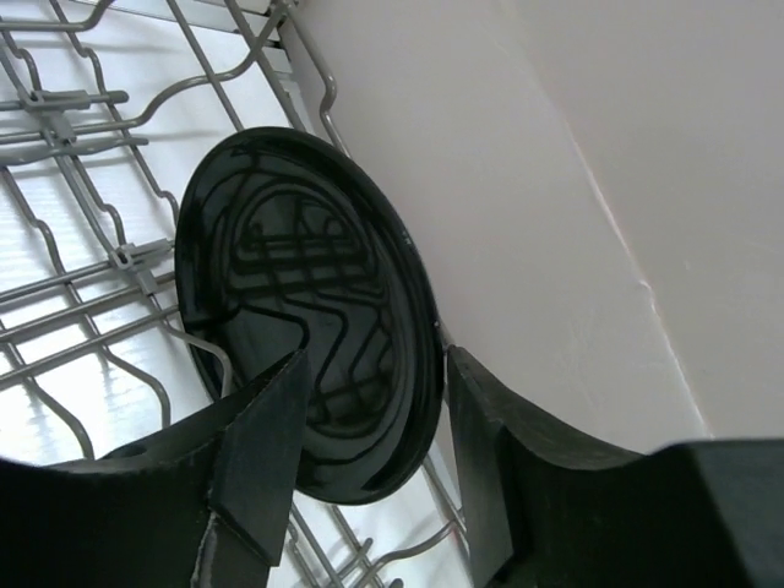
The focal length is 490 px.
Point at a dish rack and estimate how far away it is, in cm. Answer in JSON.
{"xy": [91, 325], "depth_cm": 21.0}
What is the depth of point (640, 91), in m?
0.234
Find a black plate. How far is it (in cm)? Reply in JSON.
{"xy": [295, 254], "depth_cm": 17.6}
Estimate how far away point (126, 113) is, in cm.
25.5
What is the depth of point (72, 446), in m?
0.192
